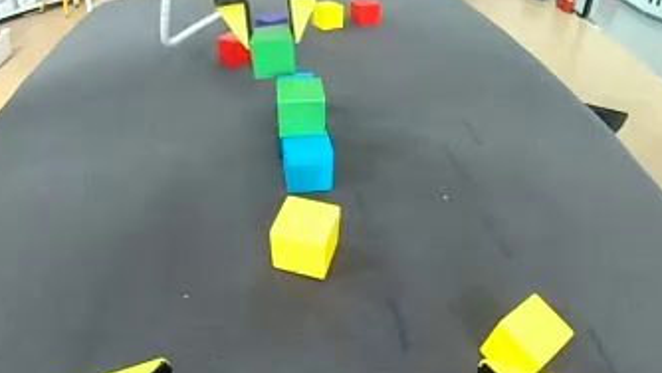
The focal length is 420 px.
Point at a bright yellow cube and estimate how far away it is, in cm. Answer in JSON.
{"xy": [330, 14], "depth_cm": 48.8}
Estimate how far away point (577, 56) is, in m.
2.659
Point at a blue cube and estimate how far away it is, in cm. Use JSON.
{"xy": [308, 153], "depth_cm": 26.3}
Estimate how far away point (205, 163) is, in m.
0.296
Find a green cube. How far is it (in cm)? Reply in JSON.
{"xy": [302, 100], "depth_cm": 25.4}
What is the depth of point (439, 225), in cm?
26.5
